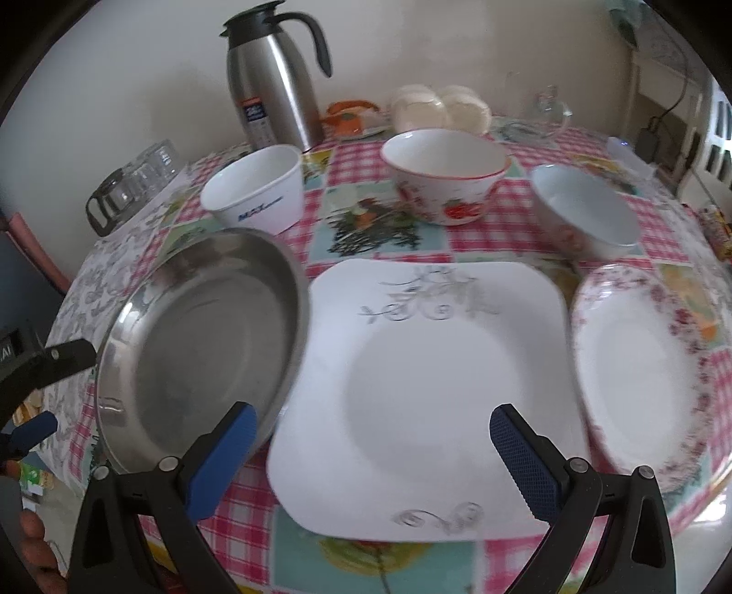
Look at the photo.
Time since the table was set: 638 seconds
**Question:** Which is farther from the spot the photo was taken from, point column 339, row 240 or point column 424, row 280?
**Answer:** Point column 339, row 240.

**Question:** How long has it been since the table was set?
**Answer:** 638 seconds

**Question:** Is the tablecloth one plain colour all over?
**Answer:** No, it's patterned.

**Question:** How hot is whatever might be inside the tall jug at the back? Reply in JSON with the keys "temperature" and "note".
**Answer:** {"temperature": null, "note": "The photo can't show how hot the contents are, or whether there are any."}

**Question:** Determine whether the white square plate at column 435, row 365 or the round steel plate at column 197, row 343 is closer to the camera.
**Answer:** The white square plate.

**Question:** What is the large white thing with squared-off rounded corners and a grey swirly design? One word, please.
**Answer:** Plate

